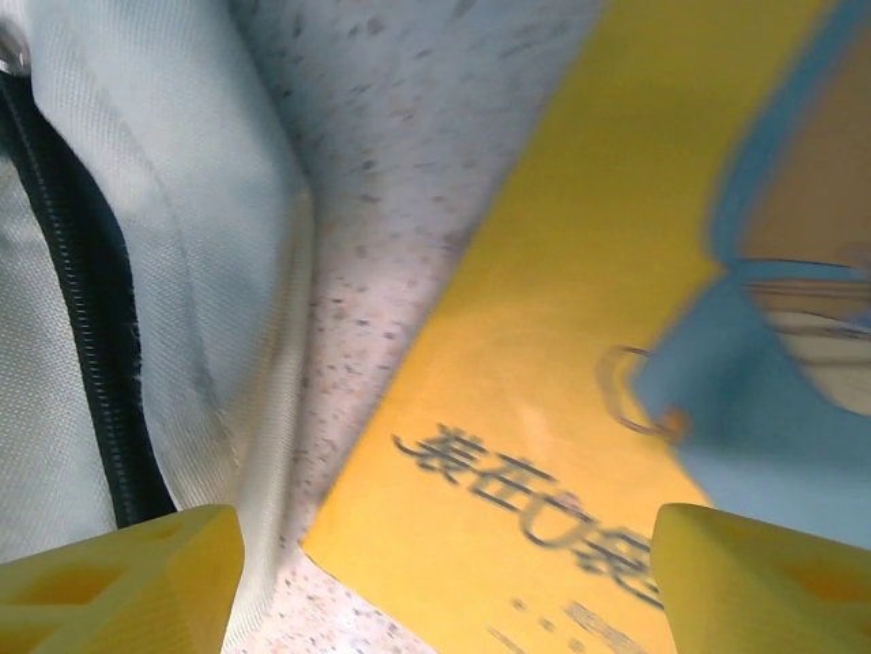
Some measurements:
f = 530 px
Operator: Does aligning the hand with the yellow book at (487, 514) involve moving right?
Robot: Yes
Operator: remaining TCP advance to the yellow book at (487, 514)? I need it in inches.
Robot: 1 in
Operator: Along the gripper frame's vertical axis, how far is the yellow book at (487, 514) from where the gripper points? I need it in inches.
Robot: Down: 1 in
